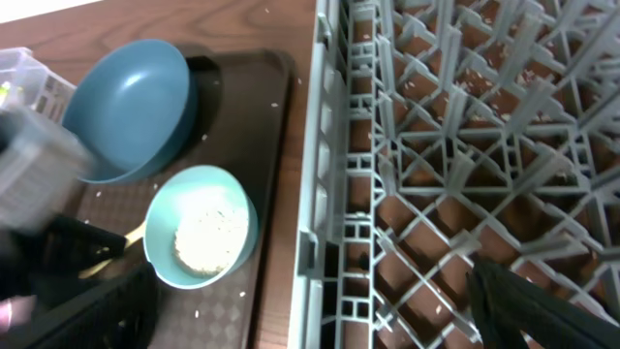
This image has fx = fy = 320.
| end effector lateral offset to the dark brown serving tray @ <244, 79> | 83 millimetres left |
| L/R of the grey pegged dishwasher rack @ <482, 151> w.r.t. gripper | Right |
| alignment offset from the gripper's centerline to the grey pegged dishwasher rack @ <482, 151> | 160 millimetres right / 30 millimetres down |
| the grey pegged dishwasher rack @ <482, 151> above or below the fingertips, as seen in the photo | Above |
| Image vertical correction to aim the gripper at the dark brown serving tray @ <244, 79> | Up |
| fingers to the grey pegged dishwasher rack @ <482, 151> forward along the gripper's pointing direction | 198 millimetres |
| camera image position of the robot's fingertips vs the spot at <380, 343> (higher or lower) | Higher |
